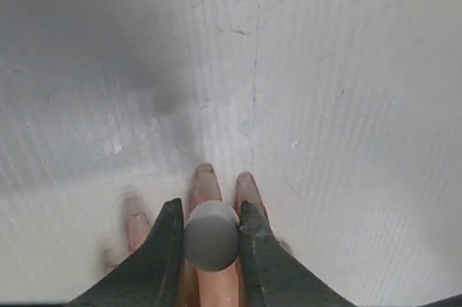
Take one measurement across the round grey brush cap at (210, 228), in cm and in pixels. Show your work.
True span ≈ 1.8 cm
Opposite edges: (210, 200), (210, 271)
Span in the image = 271 - 200 = 71 px
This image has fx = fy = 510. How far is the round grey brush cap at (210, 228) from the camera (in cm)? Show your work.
Depth = focal length · true span / span in the image = 510 · 1.8 / 71 = 12.9 cm
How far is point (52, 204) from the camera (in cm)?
17.6
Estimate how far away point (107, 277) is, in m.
0.088
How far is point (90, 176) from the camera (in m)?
0.172
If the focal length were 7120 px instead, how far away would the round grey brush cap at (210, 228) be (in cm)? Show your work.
Depth = focal length · true span / span in the image = 7120 · 1.8 / 71 = 180.5 cm
